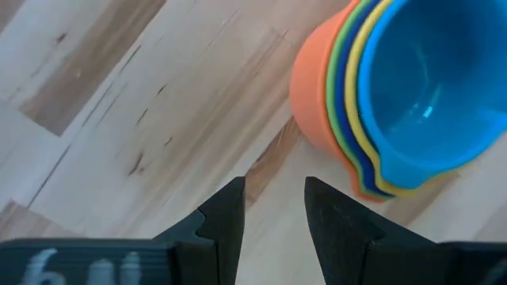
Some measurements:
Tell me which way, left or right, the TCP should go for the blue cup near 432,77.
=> For the blue cup near 432,77, it's right.
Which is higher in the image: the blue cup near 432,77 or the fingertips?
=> In the image, the blue cup near 432,77 appears higher than the fingertips.
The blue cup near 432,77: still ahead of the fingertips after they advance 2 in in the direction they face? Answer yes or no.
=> no
